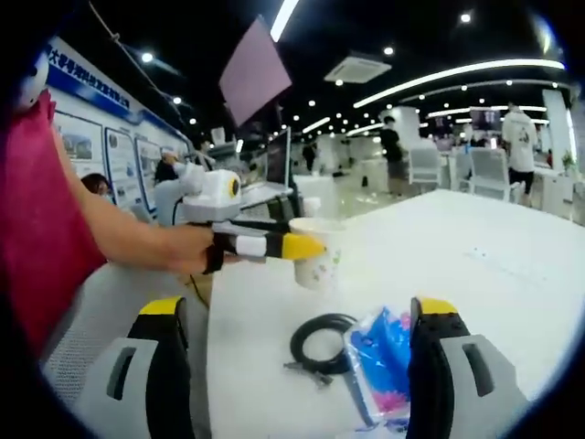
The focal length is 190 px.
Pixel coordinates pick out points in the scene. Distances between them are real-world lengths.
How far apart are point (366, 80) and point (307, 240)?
157.20 inches

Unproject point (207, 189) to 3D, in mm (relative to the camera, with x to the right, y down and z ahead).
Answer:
(-108, -31, 216)

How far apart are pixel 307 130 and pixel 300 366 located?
5515mm

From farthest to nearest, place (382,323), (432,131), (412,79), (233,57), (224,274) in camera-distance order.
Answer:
1. (412,79)
2. (432,131)
3. (233,57)
4. (224,274)
5. (382,323)

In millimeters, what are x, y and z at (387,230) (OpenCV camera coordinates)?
(287, 48, 567)

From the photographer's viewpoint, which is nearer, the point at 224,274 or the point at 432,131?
the point at 224,274

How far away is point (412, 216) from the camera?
2.078 feet

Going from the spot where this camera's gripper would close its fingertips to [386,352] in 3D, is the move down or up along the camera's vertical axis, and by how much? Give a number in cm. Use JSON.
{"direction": "down", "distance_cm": 9.9}

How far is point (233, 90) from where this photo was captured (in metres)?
0.816

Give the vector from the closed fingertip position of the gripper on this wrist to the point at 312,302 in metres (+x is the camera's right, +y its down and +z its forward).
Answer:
(0.018, 0.104, 0.206)

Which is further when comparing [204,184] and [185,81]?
[185,81]

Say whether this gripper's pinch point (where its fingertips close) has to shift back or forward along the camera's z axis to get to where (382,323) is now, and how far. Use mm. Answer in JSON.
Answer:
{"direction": "forward", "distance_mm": 63}

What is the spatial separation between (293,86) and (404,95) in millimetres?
5458

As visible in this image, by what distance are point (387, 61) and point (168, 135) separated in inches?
174.22

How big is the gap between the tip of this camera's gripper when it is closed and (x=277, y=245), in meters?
0.089

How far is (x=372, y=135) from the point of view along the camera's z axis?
477.3cm

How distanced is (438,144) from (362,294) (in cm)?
343.4

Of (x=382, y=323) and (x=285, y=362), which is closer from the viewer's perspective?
(x=382, y=323)

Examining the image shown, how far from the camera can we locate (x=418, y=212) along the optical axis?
65.5cm

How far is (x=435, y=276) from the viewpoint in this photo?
0.994 feet

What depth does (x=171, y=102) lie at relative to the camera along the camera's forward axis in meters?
2.672

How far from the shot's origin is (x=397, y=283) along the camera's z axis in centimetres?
32.6

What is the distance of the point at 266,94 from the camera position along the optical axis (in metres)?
0.650

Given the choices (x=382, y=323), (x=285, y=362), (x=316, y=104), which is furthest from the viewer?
(x=316, y=104)

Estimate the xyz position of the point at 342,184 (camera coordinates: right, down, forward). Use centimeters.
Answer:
(129.7, -89.2, 534.8)

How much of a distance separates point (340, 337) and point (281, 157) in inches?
27.31

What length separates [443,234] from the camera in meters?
0.446
